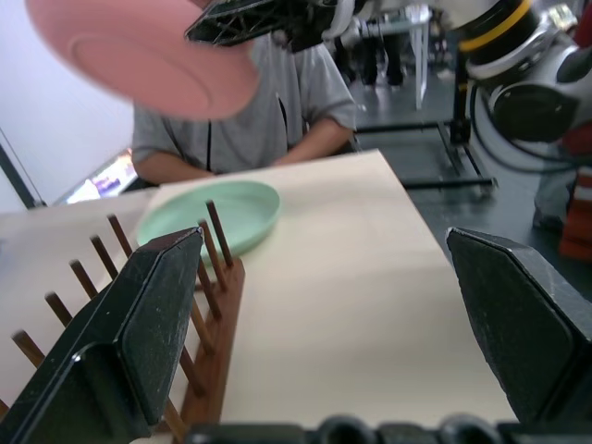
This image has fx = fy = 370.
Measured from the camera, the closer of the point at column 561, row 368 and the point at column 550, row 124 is the point at column 561, row 368.
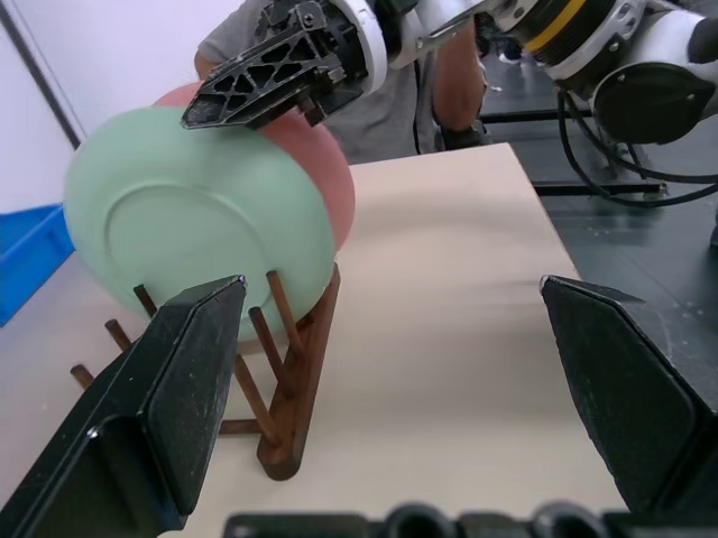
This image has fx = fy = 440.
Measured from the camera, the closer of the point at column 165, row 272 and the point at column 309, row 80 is the point at column 309, row 80.
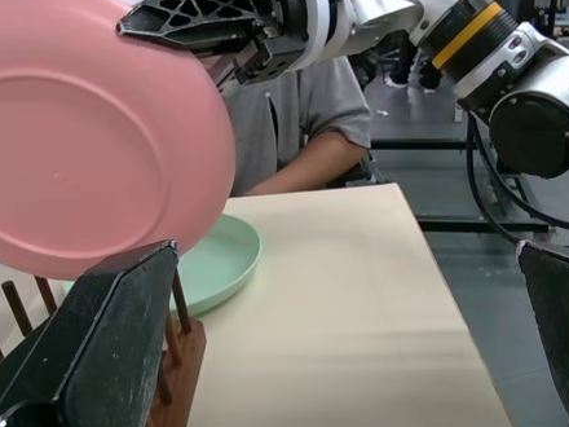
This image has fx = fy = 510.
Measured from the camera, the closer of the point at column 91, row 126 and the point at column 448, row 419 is the point at column 91, row 126.
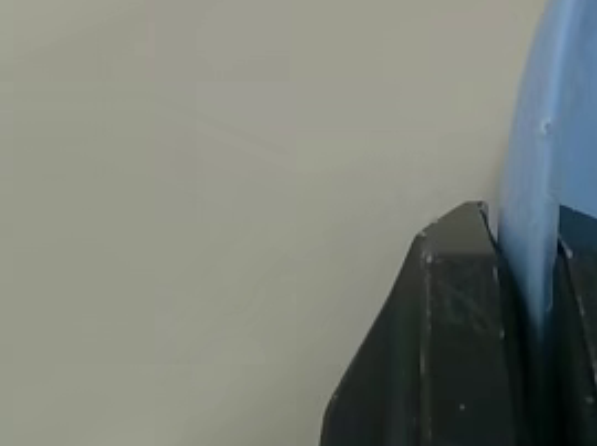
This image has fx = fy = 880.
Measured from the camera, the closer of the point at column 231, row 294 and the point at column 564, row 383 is the point at column 564, row 383.
